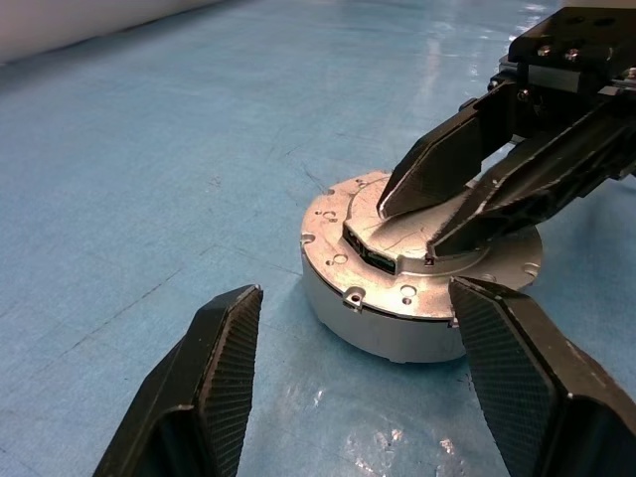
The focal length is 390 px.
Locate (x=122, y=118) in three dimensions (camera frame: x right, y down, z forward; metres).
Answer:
(-0.167, -0.105, 0.328)

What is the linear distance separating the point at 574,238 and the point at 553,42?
108mm

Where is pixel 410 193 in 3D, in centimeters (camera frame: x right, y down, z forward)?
(3.4, -1.8, 14.5)

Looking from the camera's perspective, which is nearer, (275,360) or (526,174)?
(526,174)

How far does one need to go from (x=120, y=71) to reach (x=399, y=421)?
0.431 m

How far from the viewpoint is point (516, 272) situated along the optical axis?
0.131 meters

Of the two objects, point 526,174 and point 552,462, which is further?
point 526,174

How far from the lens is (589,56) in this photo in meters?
0.126

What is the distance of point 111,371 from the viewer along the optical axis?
0.152 meters

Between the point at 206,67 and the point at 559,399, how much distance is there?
0.437 meters

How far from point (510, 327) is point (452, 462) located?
0.076 metres

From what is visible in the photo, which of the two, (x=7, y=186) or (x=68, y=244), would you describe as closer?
(x=68, y=244)

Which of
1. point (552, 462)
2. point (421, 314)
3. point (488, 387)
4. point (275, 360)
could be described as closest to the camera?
point (552, 462)

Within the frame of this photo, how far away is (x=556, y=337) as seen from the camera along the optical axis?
7.2 cm

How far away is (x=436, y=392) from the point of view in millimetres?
144

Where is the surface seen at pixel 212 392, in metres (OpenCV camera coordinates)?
(-0.018, 0.026, 0.067)

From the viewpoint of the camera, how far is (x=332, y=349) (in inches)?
6.22

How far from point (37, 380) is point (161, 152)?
178mm

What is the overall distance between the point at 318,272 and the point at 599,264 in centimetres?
14.7

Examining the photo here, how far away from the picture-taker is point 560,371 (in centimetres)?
6.4

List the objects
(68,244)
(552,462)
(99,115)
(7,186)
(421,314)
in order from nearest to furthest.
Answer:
(552,462), (421,314), (68,244), (7,186), (99,115)

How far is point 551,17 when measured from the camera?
151mm

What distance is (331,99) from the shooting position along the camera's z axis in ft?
1.133
